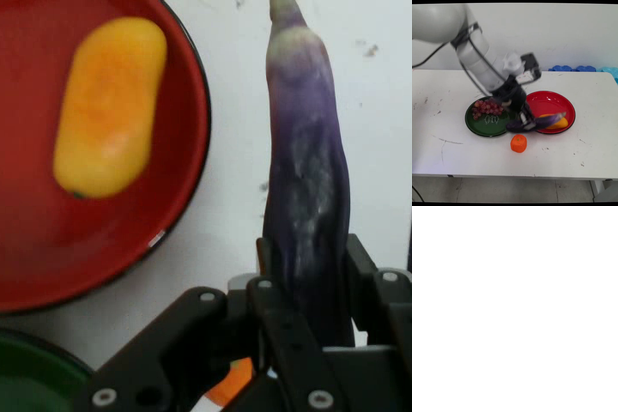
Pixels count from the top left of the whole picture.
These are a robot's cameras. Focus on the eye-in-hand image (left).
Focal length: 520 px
<question>Depth to the red plate located at (2, 258), please. (in cm)</question>
<answer>33.0 cm</answer>
<question>In this picture, how far from the camera is the spot at pixel (19, 42)? (in cm)</question>
<answer>34.7 cm</answer>
<question>If I'm looking through this camera, how far away is the eggplant located at (306, 197)? (in cm)</question>
<answer>17.9 cm</answer>
<question>Is the spot at pixel (311, 304) nearer the camera than the spot at pixel (162, 229) is?</question>
<answer>yes</answer>
<question>Which one is closer up, the spot at pixel (367, 30) or the spot at pixel (322, 281)?</question>
<answer>the spot at pixel (322, 281)</answer>
<question>Camera-to-spot at pixel (45, 300) range? (in cm)</question>
<answer>30.9 cm</answer>
